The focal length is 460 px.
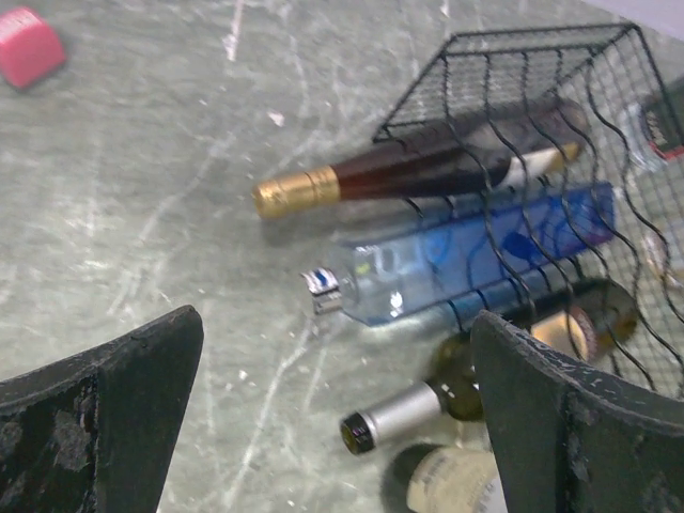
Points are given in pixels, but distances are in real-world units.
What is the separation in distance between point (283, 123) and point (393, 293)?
187 millimetres

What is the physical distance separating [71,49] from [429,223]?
1.042ft

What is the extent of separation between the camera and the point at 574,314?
37.7 centimetres

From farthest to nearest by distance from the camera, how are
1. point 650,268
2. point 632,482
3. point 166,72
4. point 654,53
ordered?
1. point 654,53
2. point 650,268
3. point 166,72
4. point 632,482

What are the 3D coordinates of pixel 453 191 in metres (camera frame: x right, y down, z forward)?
(0.098, -0.057, 0.402)

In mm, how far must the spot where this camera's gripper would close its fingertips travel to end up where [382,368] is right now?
257

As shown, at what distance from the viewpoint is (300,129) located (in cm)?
41.8

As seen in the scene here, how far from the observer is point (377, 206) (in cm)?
42.4

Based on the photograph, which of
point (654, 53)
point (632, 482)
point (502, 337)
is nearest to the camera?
point (632, 482)

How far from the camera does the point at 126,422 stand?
101 mm

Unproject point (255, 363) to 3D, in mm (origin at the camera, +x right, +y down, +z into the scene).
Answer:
(-66, 83, 359)

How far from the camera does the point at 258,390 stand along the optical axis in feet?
1.164

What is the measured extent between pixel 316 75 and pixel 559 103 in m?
0.231

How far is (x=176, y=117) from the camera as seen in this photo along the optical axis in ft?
1.254

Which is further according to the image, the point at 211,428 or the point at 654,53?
the point at 654,53

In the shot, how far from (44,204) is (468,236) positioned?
32.5 centimetres

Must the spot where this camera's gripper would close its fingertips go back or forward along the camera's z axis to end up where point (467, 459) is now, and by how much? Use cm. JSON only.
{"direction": "forward", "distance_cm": 15.8}

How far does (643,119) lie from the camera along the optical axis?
0.531 metres

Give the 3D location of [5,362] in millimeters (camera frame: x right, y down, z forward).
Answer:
(-222, 70, 306)

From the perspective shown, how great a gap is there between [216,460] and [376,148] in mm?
268

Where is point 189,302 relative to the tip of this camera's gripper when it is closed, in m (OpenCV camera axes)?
(-0.113, 0.017, 0.203)

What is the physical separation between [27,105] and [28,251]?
112 mm

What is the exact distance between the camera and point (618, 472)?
0.064 metres

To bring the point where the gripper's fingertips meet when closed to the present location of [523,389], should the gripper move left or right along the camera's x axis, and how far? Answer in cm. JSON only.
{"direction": "right", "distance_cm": 4.3}

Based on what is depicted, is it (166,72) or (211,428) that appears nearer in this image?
(211,428)

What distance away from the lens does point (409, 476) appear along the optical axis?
1.242ft

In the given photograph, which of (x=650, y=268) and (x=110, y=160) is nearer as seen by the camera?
(x=110, y=160)
